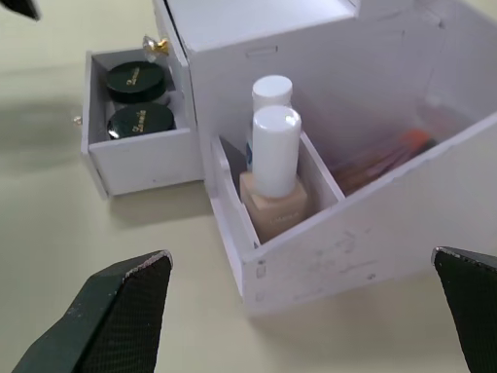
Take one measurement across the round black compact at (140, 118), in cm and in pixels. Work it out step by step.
Actual size ≈ 5.2 cm
Opposite edges: (107, 125), (172, 113)
Size in pixels = √((172 - 107)² + (125 - 113)²) = 66 px
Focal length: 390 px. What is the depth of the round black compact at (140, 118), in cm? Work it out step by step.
Distance from the camera = focal length · actual size / size in pixels = 390 · 5.2 / 66 = 30.7 cm
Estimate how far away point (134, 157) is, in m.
0.283
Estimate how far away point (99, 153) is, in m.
0.273
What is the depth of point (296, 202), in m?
0.214
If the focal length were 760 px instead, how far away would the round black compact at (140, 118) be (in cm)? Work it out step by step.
Distance from the camera = focal length · actual size / size in pixels = 760 · 5.2 / 66 = 59.9 cm
